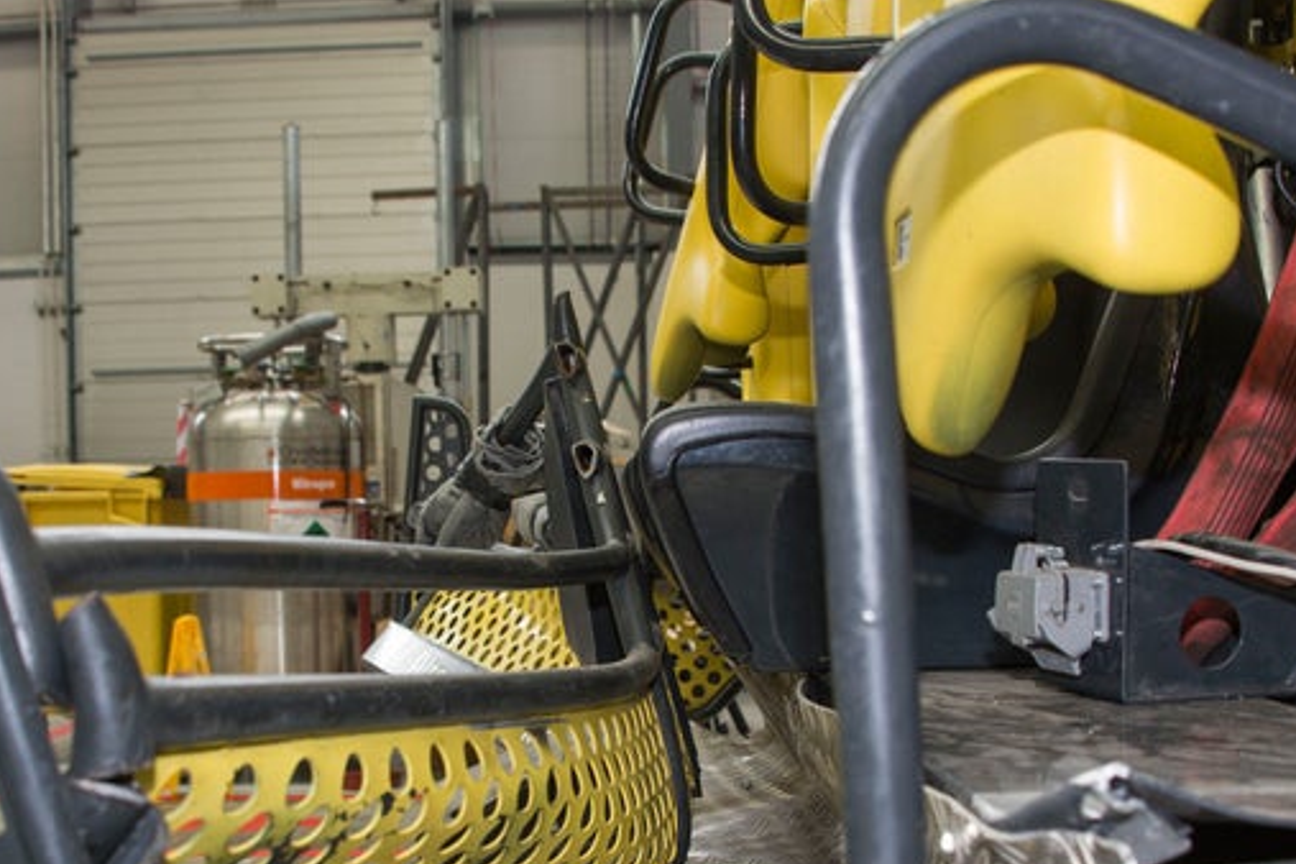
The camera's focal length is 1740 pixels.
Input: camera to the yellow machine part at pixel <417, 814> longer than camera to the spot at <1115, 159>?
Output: Yes.
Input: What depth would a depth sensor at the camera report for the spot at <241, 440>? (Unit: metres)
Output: 4.87 m.
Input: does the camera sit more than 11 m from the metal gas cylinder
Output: No.
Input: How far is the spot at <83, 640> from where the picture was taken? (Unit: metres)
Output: 1.12 m.
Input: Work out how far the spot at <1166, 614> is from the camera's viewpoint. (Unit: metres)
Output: 1.54 m.
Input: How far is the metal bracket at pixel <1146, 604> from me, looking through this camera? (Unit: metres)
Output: 1.54 m.
